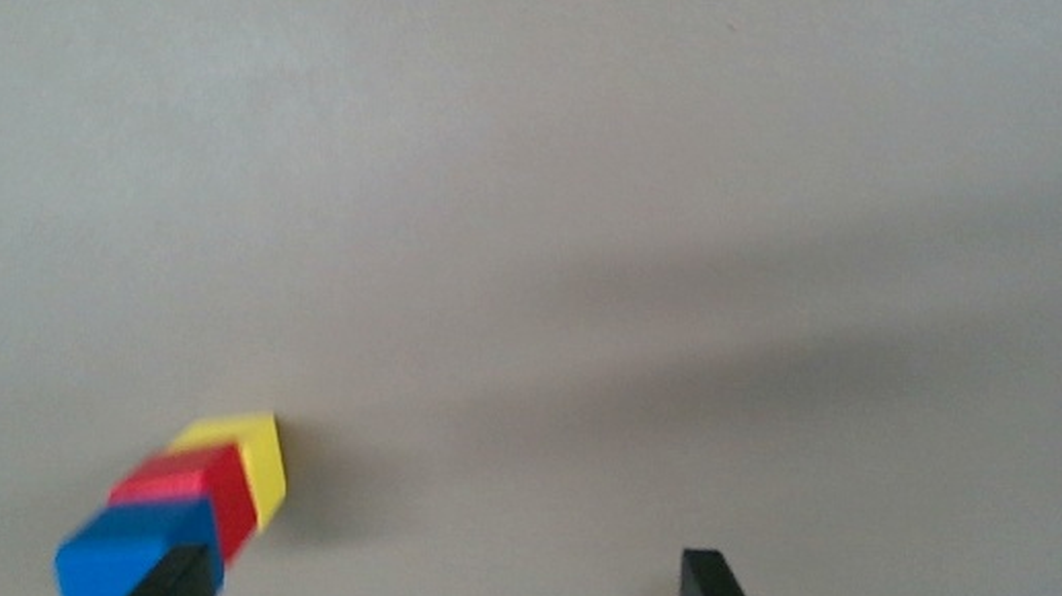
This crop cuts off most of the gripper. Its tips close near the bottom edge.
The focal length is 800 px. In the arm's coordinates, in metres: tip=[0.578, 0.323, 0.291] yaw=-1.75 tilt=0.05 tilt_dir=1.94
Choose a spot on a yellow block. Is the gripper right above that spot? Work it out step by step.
Yellow block: pixel (253, 432)
Where the gripper would land: (504, 314)
Gap right in the picture ≈ -0.141 m
Gap up in the picture ≈ -0.063 m
Picture right, in the arm's axes = (cos(yaw), sin(yaw)) = (cos(-1.75), sin(-1.75)) = (-0.178, -0.984)
Picture up, in the arm's axes = (-sin(yaw), cos(yaw)) = (0.984, -0.178)
Move = gap right · picture right + gap up · picture up = -0.141 · (-0.178, -0.984) + (-0.063) · (0.984, -0.178) = (-0.037, 0.150) m
Goal = tip + move = (0.578, 0.323) + (-0.037, 0.150) = (0.541, 0.473) m
Distance to move = √((-0.037)² + 0.150²) = 0.154 m
Lined up (within 0.02 m)? 0.154 ≥ 0.02, so no
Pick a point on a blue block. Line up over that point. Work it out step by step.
Blue block: pixel (103, 560)
Where the gripper would land: (504, 314)
Gap right in the picture ≈ -0.162 m
Gap up in the picture ≈ -0.076 m
Picture right, in the arm's axes = (cos(yaw), sin(yaw)) = (cos(-1.75), sin(-1.75)) = (-0.178, -0.984)
Picture up, in the arm's axes = (-sin(yaw), cos(yaw)) = (0.984, -0.178)
Move = gap right · picture right + gap up · picture up = -0.162 · (-0.178, -0.984) + (-0.076) · (0.984, -0.178) = (-0.046, 0.173) m
Goal = tip + move = (0.578, 0.323) + (-0.046, 0.173) = (0.532, 0.496) m
Distance to move = √((-0.046)² + 0.173²) = 0.179 m
Already lined up (within 0.02 m)? 0.179 ≥ 0.02, so no
